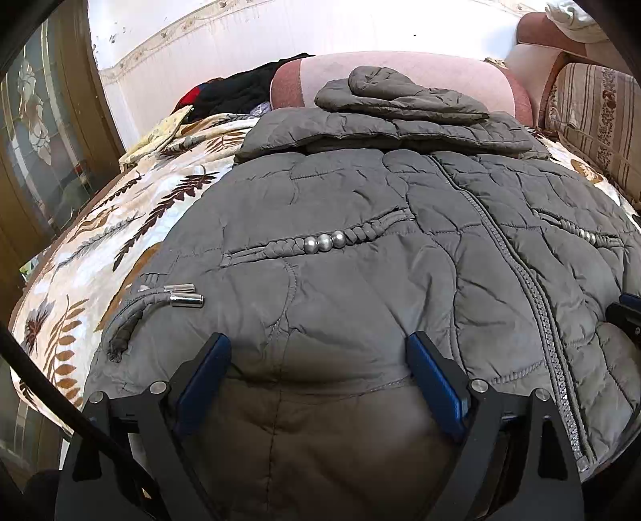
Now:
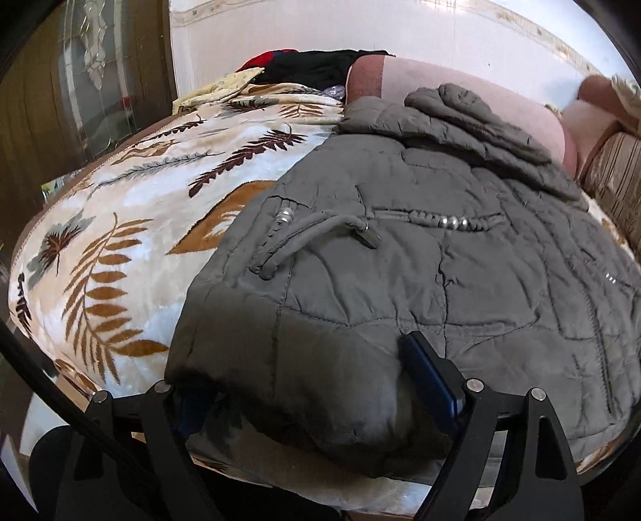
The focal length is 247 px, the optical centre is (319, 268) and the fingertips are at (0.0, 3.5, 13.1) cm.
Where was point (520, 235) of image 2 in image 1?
[424, 232]
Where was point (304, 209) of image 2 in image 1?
[162, 279]
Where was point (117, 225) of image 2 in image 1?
[68, 307]
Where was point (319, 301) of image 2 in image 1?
[144, 373]
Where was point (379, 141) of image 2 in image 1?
[272, 160]
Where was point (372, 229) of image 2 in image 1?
[201, 287]
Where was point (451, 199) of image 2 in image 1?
[332, 209]
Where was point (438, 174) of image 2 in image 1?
[327, 179]
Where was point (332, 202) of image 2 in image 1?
[189, 262]
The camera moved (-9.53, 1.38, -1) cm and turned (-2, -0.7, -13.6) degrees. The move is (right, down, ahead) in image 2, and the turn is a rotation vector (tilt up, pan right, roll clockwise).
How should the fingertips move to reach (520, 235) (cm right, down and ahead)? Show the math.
Match in image 1: (424, 232)
Lens distortion: too large to triangulate
Depth by eye ≈ 15.7 cm
Right of the camera ≈ 17.1 cm
Down from the camera ≈ -2.7 cm
Offset = (right, down, depth) - fingertips = (17.1, -2.7, 15.7) - (0.0, 3.5, 13.1) = (17.1, -6.2, 2.6) cm
Between the fingers? no
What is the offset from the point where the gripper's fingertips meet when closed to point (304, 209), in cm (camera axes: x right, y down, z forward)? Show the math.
Match in image 1: (162, 279)
Lens distortion: too large to triangulate
Depth by eye ≈ 16.0 cm
Right of the camera = (x - centre x) · depth / focal length = (304 - 319) · 16.0 / 247 = -1.0 cm
Down from the camera = (y - centre y) · depth / focal length = (209 - 268) · 16.0 / 247 = -3.8 cm
Offset = (right, down, depth) - fingertips = (-1.0, -3.8, 16.0) - (0.0, 3.5, 13.1) = (-1.0, -7.3, 2.9) cm
Between the fingers? no
